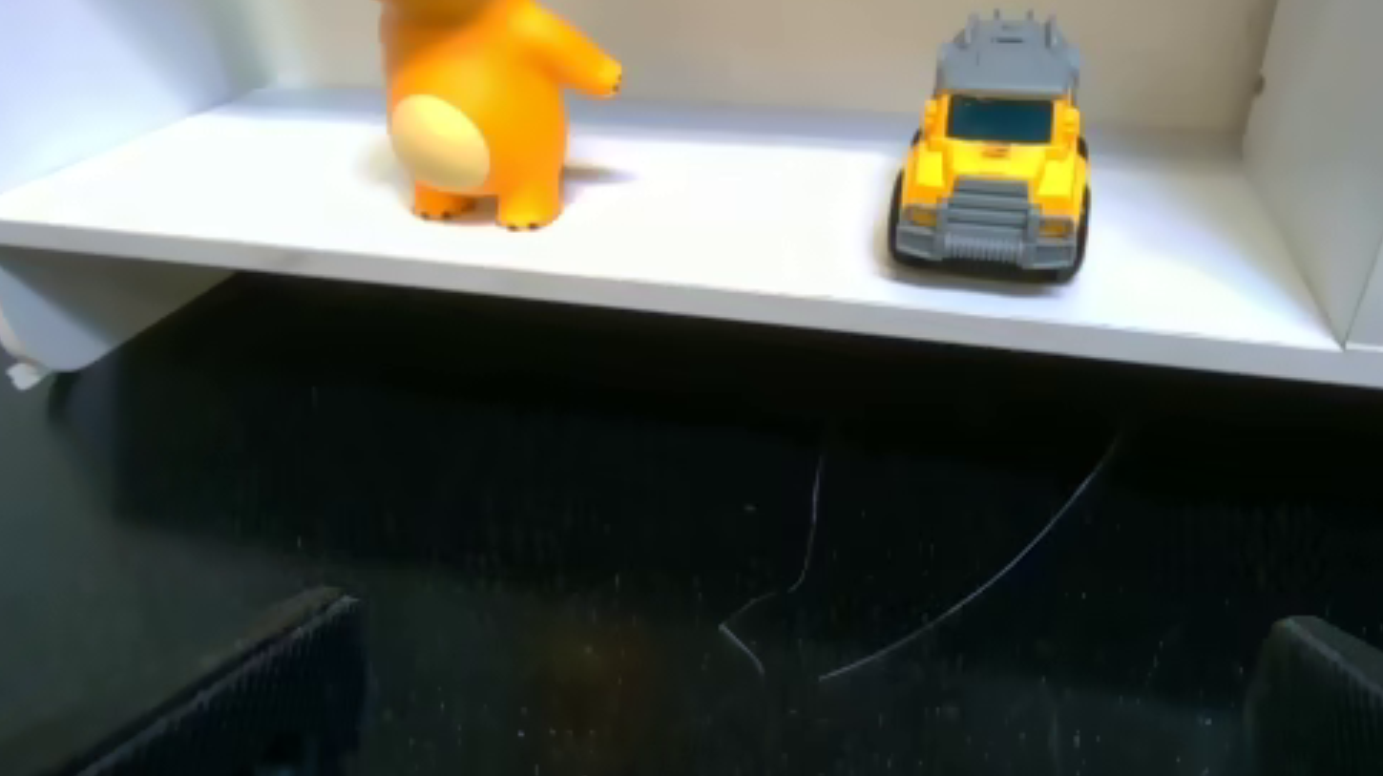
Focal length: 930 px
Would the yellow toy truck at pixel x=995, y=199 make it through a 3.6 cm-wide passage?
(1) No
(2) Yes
(1)
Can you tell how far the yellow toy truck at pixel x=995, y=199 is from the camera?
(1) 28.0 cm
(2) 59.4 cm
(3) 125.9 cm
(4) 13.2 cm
(1)
